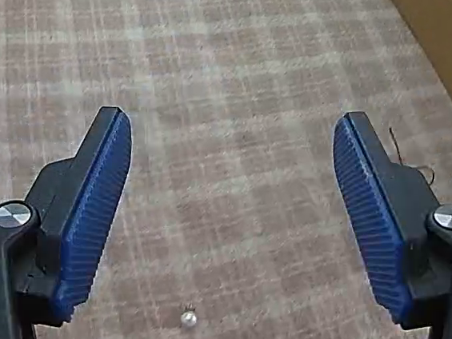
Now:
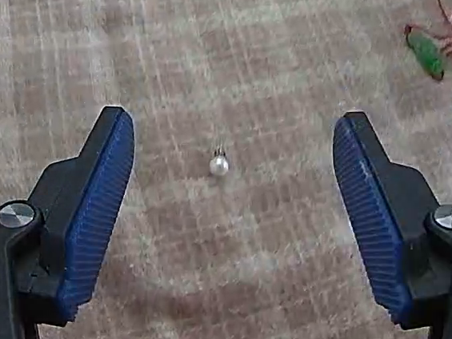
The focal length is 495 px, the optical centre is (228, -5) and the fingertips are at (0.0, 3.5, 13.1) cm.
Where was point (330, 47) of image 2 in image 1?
[291, 214]
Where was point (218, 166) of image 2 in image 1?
[188, 319]
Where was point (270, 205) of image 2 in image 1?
out of view
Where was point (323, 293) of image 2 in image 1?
out of view
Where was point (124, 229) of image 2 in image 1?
out of view
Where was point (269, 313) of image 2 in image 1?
out of view
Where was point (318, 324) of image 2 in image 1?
out of view
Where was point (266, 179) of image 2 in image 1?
[229, 328]
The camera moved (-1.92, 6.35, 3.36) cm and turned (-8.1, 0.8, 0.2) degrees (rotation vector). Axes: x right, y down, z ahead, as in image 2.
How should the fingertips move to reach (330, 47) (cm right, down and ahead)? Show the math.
Same point in image 1: (291, 214)
Lens distortion: too large to triangulate
Depth by eye ~ 25.9 cm
Right of the camera = (x - centre x) * depth / focal length = (330 - 228) * 25.9 / 495 = 5.3 cm
Down from the camera = (y - centre y) * depth / focal length = (47 - (-5)) * 25.9 / 495 = 2.7 cm
From the fingertips = (right, down, depth) - fingertips = (5.3, 2.7, 25.9) - (0.0, 3.5, 13.1) = (5.3, -0.8, 12.8) cm
Between the fingers? no
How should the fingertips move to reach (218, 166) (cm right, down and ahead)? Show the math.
Same point in image 1: (188, 319)
Lens distortion: too large to triangulate
Depth by eye ~ 20.6 cm
Right of the camera ~ -0.4 cm
Down from the camera ~ 7.4 cm
From the fingertips = (right, down, depth) - fingertips = (-0.4, 7.4, 20.6) - (0.0, 3.5, 13.1) = (-0.4, 3.9, 7.5) cm
Between the fingers? no
